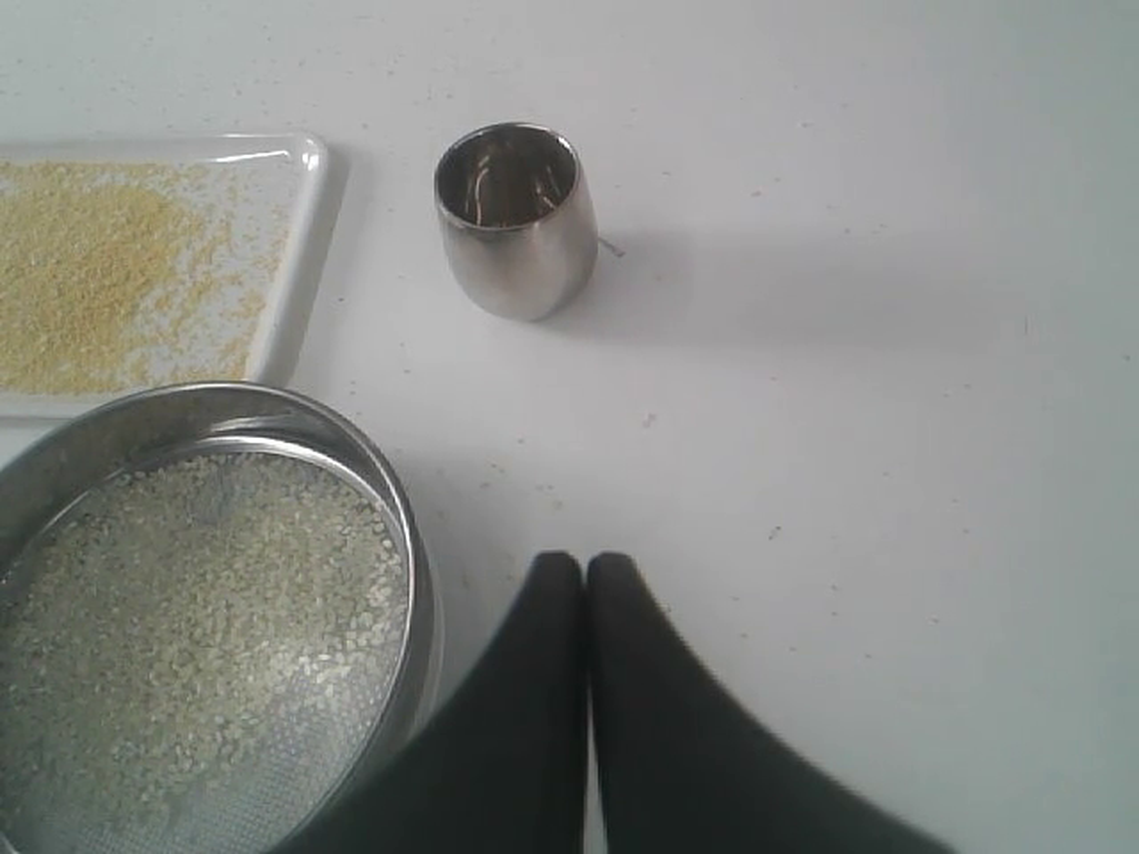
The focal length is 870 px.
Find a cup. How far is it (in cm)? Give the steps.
Pixel: (511, 194)
Edges: (498, 125), (537, 319)
Apparent size = √((537 - 498)² + (319 - 125)²) = 198 px
Physical size ≈ 9.4 cm
Distance = focal length · physical size / apparent size = 870 · 9.4 / 198 = 41.3 cm
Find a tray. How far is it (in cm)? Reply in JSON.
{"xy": [235, 196], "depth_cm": 51.0}
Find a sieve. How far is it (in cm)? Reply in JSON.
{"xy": [317, 739], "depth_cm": 31.3}
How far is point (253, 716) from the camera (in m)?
0.32
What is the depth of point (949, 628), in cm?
35.0
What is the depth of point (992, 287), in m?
0.44
